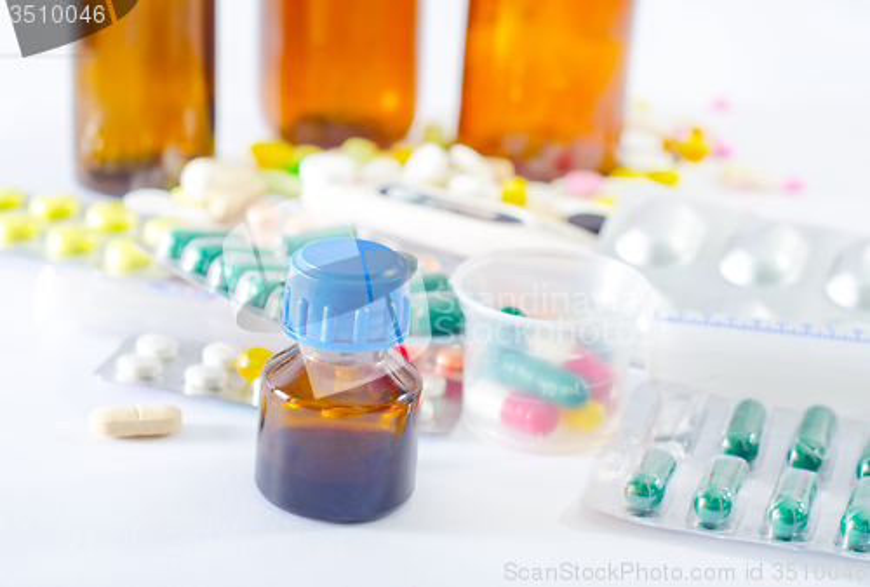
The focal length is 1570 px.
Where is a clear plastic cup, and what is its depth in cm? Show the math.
Location: (548, 345)
Opposite edges: (529, 450), (564, 251)
Size in the image = sqrt((564 - 529)^2 + (450 - 251)^2) = 202 px
Actual size ≈ 4.2 cm
Distance = focal length * actual size / size in the image = 1570 * 4.2 / 202 = 32.6 cm
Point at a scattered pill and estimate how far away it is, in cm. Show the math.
Location: (134, 420)
Opposite edges: (91, 422), (180, 418)
Size in the image = sqrt((180 - 91)^2 + (422 - 418)^2) = 89 px
Actual size ≈ 1.8 cm
Distance = focal length * actual size / size in the image = 1570 * 1.8 / 89 = 31.8 cm
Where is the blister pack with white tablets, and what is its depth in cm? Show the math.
Location: (187, 366)
Opposite edges: (107, 359), (258, 375)
Size in the image = sqrt((258 - 107)^2 + (375 - 359)^2) = 152 px
Actual size ≈ 3.3 cm
Distance = focal length * actual size / size in the image = 1570 * 3.3 / 152 = 34.1 cm
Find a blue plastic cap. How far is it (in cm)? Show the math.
Location: (347, 296)
Opposite edges: (284, 295), (409, 298)
Size in the image = sqrt((409 - 284)^2 + (298 - 295)^2) = 125 px
Actual size ≈ 2.2 cm
Distance = focal length * actual size / size in the image = 1570 * 2.2 / 125 = 27.6 cm
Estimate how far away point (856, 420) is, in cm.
33.8
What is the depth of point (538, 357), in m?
0.322
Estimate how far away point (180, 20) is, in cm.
43.0
